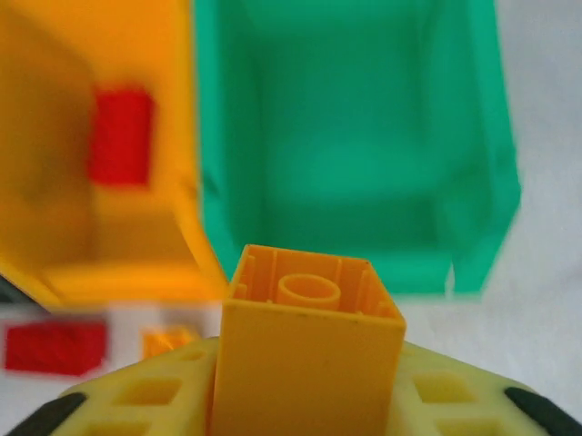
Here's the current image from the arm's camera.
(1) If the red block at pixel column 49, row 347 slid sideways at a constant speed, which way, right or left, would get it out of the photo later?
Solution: right
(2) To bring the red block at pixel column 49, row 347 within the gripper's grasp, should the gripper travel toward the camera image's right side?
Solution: no
